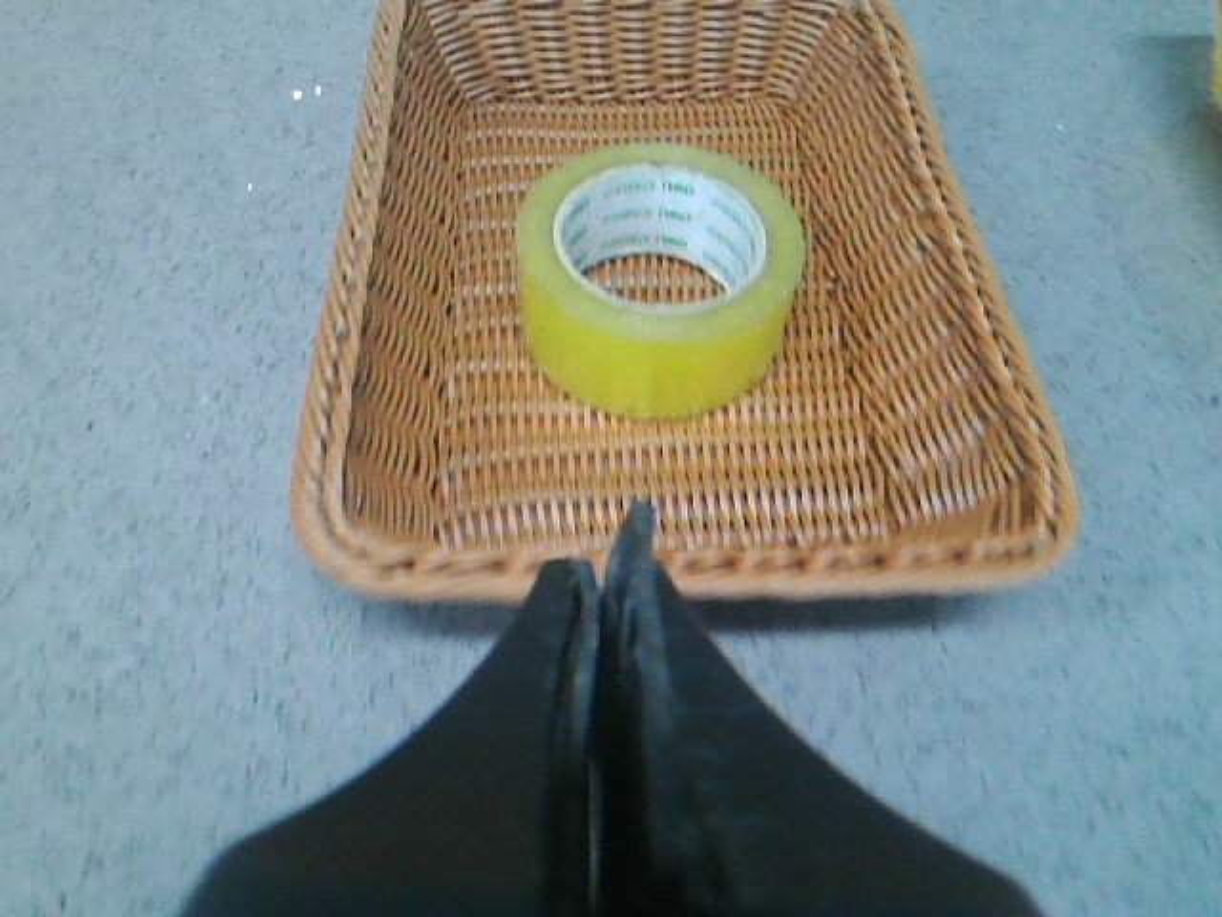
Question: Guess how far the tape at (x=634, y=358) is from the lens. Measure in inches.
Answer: 13.3 in

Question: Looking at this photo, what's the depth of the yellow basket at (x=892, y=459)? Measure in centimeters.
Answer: 35.8 cm

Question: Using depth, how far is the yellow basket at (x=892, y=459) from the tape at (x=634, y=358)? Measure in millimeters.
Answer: 108 mm

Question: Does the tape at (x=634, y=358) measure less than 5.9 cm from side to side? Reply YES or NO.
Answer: NO

